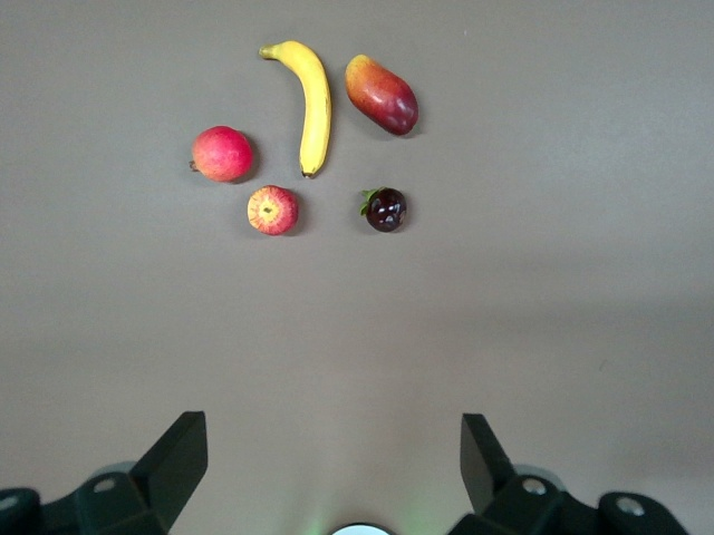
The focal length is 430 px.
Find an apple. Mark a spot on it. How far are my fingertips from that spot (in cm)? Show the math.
Where the fingertips would meet: at (333, 435), depth ≈ 16.4 cm
Apple: at (272, 211), depth ≈ 58.7 cm
Ahead = object depth - fingertip depth = 58.7 - 16.4 = 42.3 cm
Right of the fingertips ≈ -10.9 cm
Down from the fingertips ≈ -14.5 cm
Straight-line distance = √(ahead² + right² + down²) = √(42.3² + (-10.9)² + (-14.5)²) = 46.0 cm
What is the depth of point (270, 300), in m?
0.674
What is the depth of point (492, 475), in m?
0.115
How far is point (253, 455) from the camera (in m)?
0.719
